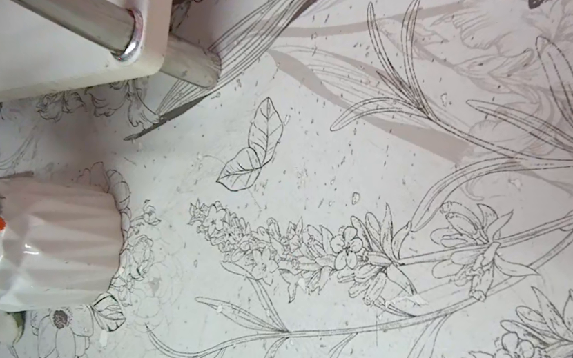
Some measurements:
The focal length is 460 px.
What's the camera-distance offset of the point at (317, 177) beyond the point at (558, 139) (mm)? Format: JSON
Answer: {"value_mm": 85}
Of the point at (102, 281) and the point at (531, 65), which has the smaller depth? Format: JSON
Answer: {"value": "point at (531, 65)"}
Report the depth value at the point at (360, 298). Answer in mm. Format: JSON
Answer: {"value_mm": 247}
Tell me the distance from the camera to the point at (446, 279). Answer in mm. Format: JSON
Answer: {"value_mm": 218}
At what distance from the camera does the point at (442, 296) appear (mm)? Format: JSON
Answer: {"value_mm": 218}
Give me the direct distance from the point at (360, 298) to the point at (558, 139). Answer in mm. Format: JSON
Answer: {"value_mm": 124}
